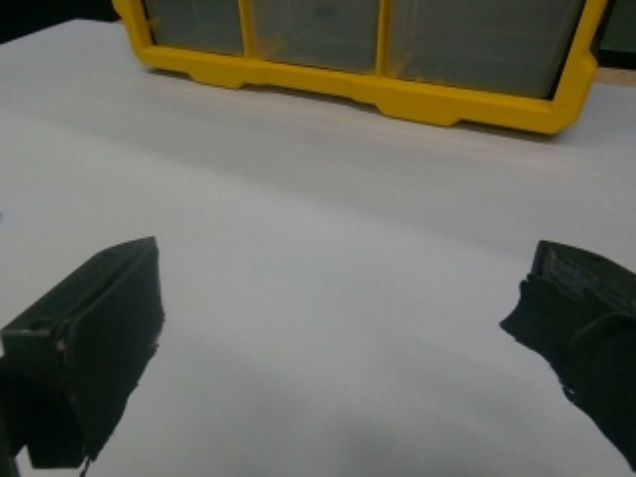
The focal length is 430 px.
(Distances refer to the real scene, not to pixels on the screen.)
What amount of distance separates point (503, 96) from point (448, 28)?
5.9 cm

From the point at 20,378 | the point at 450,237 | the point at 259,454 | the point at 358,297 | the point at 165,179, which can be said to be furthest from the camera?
the point at 165,179

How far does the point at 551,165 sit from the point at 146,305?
0.902ft

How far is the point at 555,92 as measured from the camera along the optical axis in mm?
285

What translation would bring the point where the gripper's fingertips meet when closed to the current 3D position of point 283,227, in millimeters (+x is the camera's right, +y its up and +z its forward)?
(-23, 13, 131)

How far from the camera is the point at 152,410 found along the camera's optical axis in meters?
0.17

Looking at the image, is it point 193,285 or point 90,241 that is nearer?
point 193,285

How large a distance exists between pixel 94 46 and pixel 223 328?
0.48 m

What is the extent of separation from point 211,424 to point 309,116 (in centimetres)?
25.2

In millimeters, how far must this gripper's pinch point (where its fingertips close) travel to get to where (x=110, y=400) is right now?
61

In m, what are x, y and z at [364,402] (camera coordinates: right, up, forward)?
(0.018, -0.063, 0.166)

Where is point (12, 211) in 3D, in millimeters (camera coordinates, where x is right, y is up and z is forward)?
(-194, 17, 264)

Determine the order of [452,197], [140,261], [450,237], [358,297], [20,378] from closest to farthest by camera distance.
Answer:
[20,378] < [140,261] < [358,297] < [450,237] < [452,197]

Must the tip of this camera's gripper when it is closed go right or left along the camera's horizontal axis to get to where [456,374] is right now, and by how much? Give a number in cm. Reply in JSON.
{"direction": "right", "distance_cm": 5.1}

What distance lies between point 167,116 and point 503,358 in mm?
309

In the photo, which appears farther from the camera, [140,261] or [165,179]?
[165,179]

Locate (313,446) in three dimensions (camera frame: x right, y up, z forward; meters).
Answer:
(-0.002, -0.074, 0.154)

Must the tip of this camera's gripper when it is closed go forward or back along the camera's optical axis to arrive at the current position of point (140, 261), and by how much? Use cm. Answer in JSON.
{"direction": "back", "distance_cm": 3.3}

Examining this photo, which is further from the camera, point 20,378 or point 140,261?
point 140,261

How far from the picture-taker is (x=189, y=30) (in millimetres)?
390

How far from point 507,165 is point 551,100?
5.4cm

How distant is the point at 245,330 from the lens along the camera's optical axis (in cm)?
19.2

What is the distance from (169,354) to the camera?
0.18m

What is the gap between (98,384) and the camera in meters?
0.07

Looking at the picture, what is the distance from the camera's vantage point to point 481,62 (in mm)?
294

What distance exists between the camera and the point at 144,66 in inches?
17.63

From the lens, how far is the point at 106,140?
32.9 centimetres
